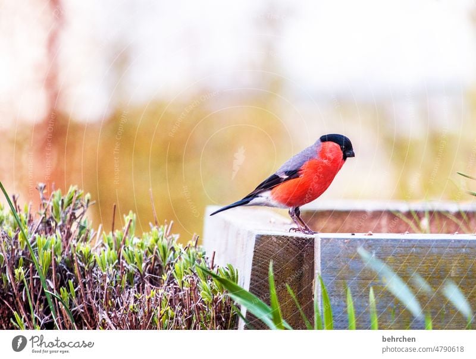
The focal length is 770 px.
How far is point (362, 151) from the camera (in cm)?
73.8
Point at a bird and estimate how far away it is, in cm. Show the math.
Location: (300, 179)
Opposite edges: (210, 214), (350, 142)
Size in pixels = √((350 - 210)² + (214 - 142)²) = 157 px
Real size ≈ 14.5 cm
Distance = focal length · real size / size in pixels = 770 · 14.5 / 157 = 71.1 cm
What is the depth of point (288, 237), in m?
0.664
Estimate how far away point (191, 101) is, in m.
0.721
